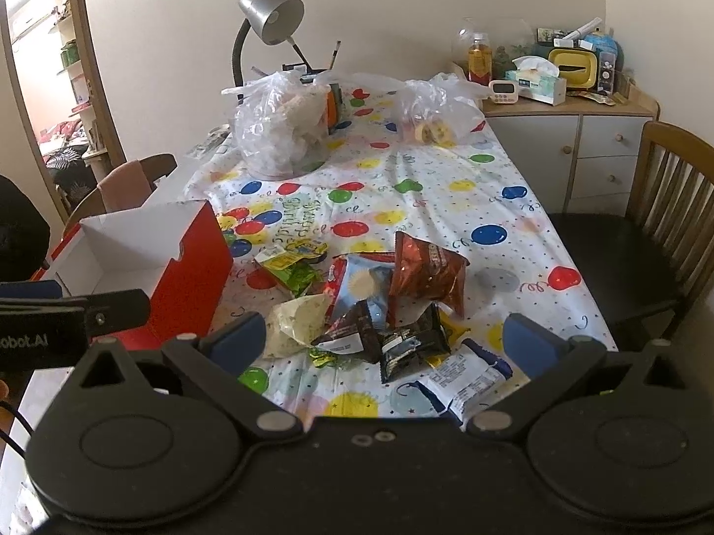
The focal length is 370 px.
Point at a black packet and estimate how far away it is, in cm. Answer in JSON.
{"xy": [424, 338], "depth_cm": 33.0}
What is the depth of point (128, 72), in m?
0.998
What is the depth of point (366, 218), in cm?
56.7
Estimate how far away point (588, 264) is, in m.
0.871
